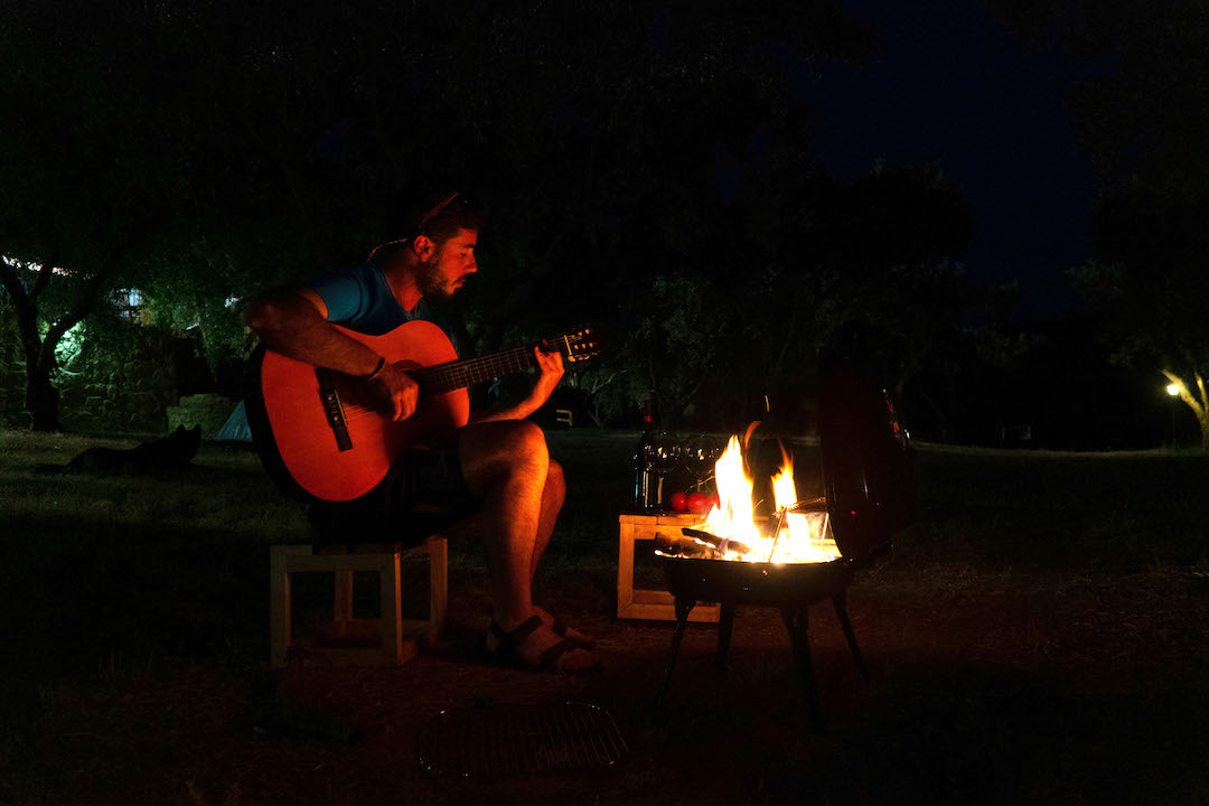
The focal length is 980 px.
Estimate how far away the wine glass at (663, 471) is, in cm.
481.2
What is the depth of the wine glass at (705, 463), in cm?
477.7
